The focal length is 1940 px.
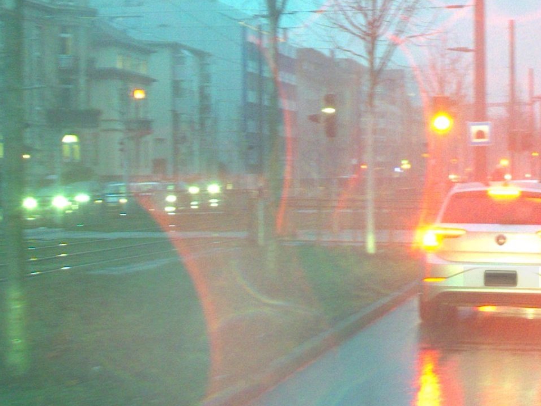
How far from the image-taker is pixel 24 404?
12017mm

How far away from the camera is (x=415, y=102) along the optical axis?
1947 inches

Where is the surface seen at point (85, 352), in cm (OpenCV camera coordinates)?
(-147, 118, 1550)

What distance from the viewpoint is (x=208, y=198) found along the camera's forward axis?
253 feet

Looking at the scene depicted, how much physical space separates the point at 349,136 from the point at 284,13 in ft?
86.0

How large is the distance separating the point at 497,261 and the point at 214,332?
3353mm

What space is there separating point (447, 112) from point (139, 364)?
1410 inches

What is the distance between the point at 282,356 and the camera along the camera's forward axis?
14.8m

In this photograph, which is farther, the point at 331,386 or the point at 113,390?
the point at 331,386

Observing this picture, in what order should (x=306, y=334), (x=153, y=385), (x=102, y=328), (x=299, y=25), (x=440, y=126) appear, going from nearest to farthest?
(x=153, y=385), (x=306, y=334), (x=102, y=328), (x=299, y=25), (x=440, y=126)

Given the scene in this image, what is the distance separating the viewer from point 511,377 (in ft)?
61.4

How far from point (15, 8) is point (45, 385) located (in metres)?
2.45

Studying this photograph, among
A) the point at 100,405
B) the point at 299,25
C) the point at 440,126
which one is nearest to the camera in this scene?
the point at 100,405

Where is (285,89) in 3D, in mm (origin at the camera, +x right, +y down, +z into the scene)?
(170, -1328, 22816)

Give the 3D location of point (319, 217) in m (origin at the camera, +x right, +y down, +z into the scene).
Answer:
(0.98, 0.29, 39.14)

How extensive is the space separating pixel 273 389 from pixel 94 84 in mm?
48482

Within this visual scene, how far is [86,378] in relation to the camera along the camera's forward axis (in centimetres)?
1317

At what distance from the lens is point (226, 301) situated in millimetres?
21768

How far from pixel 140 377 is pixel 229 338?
9.88ft

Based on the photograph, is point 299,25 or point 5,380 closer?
point 5,380

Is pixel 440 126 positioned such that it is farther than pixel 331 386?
Yes

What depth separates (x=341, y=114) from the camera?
159 feet

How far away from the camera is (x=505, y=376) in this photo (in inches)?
741
